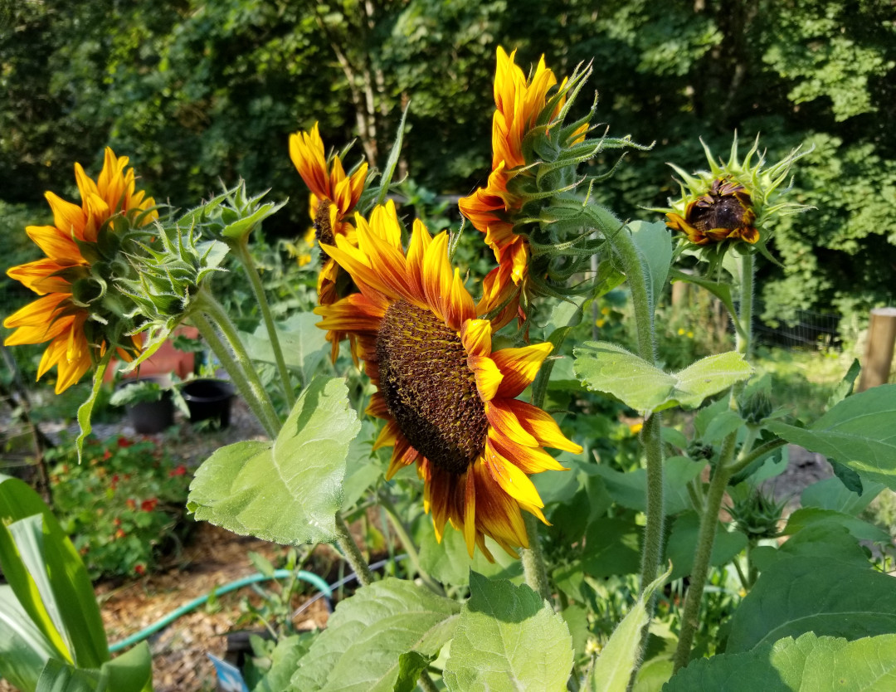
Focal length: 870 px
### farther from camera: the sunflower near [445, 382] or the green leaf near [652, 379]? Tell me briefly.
The more distant is the sunflower.

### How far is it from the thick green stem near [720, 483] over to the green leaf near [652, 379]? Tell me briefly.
Close to 8.8 in.

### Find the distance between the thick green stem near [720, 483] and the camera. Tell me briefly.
Looks like 26.4 in.

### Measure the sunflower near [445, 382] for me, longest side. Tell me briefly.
9.6 in or so.

